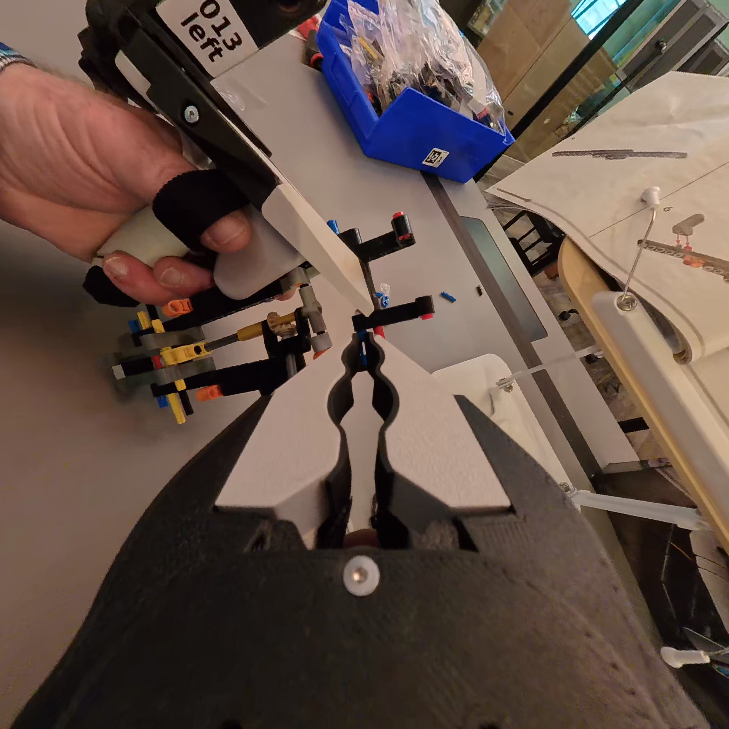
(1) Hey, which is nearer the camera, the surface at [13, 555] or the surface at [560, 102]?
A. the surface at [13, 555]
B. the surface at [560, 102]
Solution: A.
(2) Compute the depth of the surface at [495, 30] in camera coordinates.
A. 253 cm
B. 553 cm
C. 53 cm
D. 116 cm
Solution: A.
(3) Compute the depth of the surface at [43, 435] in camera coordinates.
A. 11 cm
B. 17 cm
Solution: B.
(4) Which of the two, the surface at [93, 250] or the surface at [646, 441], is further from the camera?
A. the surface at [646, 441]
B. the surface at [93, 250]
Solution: A.
